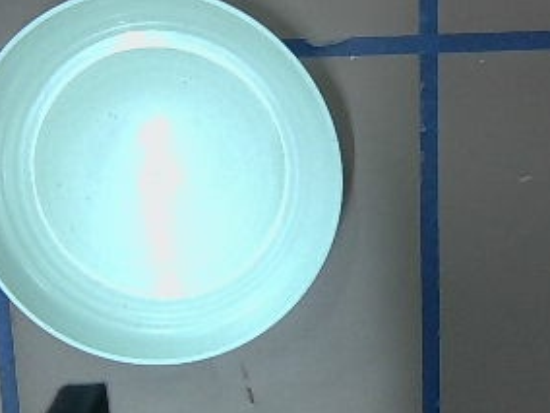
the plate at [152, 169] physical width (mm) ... 197
